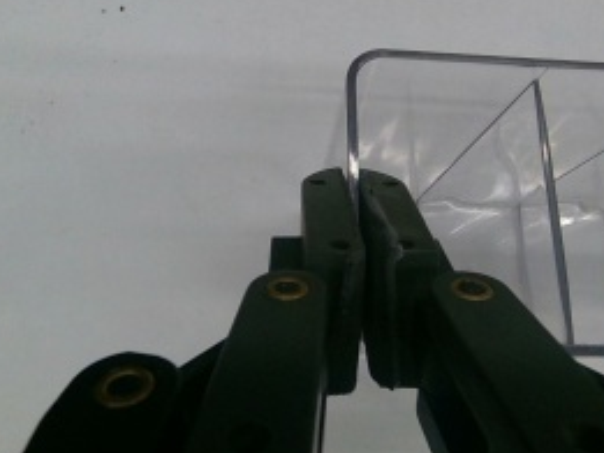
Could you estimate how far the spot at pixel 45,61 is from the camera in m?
0.208

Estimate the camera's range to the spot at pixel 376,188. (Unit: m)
0.109

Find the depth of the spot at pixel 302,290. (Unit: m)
0.077

